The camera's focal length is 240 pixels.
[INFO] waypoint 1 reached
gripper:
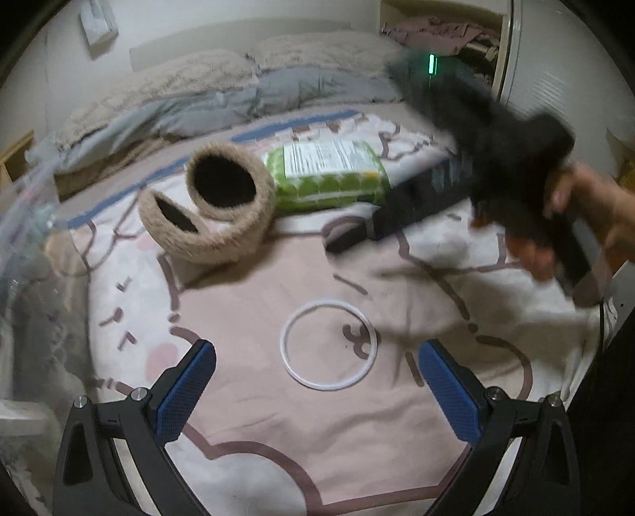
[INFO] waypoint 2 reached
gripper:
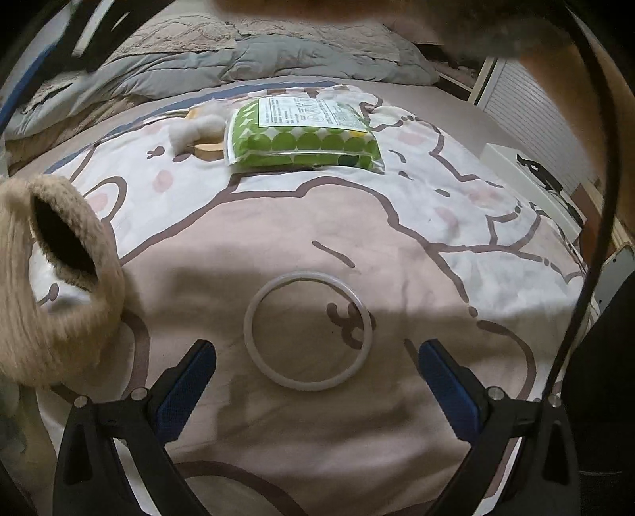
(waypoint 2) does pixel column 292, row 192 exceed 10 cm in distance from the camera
yes
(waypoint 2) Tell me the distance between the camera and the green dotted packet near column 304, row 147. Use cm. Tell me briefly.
Depth: 23.4 cm.
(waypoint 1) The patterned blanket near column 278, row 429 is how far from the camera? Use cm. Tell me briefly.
Roughly 16.0 cm.
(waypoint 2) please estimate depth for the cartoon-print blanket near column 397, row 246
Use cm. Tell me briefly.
Close to 20.9 cm.
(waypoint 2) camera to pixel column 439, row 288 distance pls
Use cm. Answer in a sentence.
That's 19.0 cm.
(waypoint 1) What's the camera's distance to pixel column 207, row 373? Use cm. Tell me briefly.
Roughly 9.7 cm.
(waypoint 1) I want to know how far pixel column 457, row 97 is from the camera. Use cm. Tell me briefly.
Estimated at 8.9 cm.
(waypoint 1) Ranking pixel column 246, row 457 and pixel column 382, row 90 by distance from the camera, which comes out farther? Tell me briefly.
pixel column 382, row 90
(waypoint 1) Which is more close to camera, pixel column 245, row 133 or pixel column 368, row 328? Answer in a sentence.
That would be pixel column 368, row 328.
